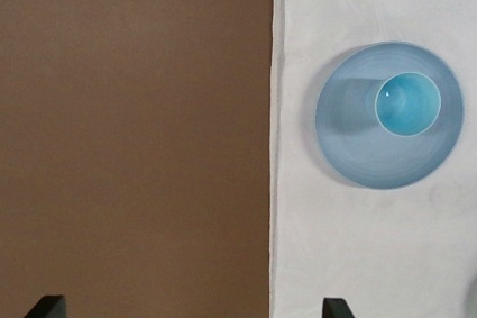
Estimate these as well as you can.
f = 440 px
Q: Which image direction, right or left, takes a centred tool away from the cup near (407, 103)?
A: left
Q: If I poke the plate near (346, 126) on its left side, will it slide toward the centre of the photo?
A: no
